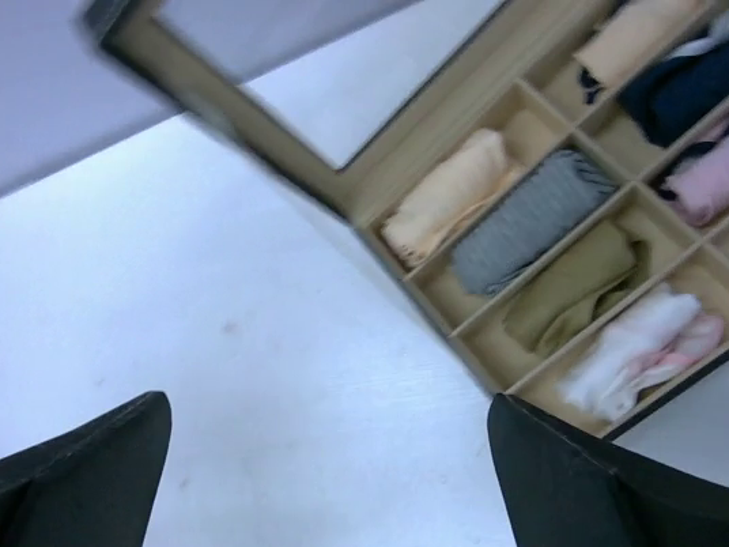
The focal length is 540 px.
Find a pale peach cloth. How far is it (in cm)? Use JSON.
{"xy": [478, 173], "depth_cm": 41.0}
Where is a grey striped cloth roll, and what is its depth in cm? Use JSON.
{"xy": [566, 187], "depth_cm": 36.8}
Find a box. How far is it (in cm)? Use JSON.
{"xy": [509, 82], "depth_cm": 39.8}
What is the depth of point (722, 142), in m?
0.35
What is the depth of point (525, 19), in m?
0.39
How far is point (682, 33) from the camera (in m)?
0.36
